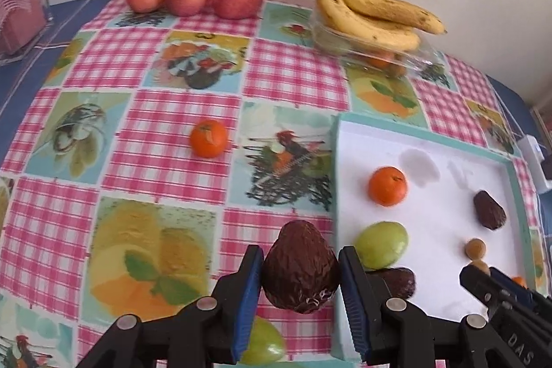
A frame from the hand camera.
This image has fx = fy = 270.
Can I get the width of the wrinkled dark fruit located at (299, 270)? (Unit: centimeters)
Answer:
3.1 centimeters or so.
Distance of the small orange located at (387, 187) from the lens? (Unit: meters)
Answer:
It's about 0.239 meters away.
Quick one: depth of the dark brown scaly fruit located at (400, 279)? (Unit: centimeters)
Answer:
Roughly 20.1 centimeters from the viewpoint.
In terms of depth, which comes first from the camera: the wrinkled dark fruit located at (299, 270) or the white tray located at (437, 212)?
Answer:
The wrinkled dark fruit sits closer.
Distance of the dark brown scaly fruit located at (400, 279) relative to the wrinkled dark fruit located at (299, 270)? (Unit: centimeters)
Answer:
The distance is about 14.0 centimeters.
